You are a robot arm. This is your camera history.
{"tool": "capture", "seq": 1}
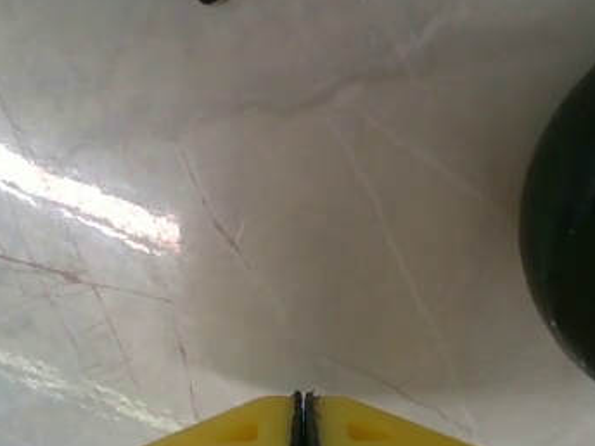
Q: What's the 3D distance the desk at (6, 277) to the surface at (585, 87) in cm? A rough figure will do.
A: 8
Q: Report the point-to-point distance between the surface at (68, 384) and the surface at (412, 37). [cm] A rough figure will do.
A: 7
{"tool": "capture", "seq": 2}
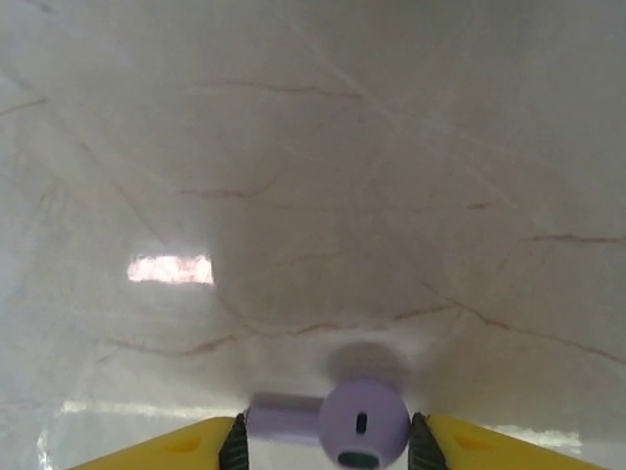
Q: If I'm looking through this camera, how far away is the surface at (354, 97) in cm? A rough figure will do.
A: 7
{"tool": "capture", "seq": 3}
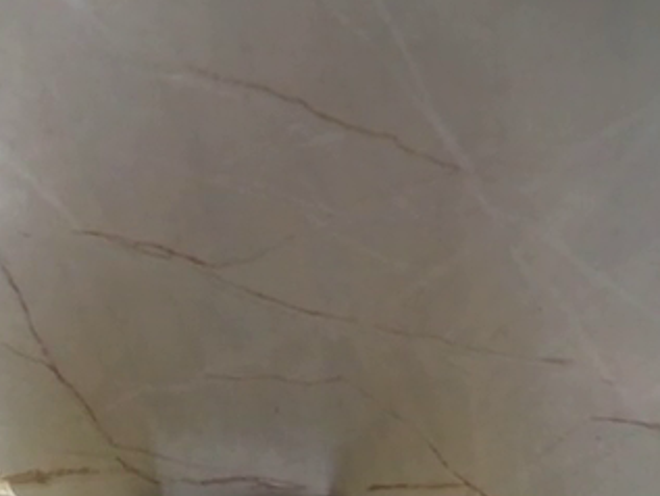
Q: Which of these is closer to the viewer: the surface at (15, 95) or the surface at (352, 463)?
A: surface at (15, 95)
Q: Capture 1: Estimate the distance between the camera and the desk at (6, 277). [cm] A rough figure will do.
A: 10
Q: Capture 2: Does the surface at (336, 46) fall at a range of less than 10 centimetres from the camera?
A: yes
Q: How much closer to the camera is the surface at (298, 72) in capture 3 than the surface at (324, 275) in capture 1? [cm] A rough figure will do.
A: 3
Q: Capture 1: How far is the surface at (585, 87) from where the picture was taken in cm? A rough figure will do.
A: 7
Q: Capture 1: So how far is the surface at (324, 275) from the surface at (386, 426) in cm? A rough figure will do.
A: 2
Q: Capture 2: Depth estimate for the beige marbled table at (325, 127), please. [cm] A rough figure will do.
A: 7
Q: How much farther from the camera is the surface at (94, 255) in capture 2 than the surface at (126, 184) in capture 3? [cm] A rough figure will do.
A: 2
